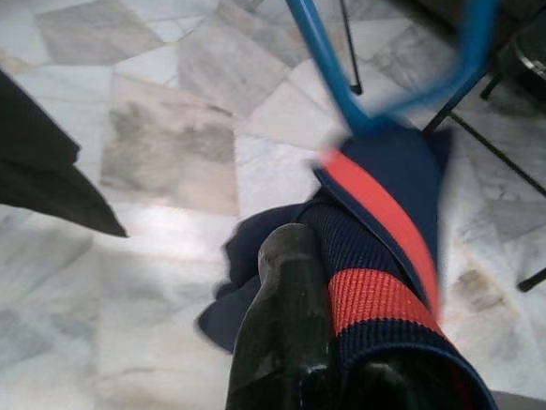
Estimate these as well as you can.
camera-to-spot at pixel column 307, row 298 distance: 62 millimetres
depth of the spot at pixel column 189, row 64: 1089 millimetres
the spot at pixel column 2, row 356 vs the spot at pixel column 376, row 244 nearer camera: the spot at pixel column 376, row 244
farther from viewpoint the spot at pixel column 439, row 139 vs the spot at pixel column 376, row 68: the spot at pixel column 376, row 68
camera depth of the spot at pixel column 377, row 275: 65 millimetres
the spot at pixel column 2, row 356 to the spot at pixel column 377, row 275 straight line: 893 millimetres
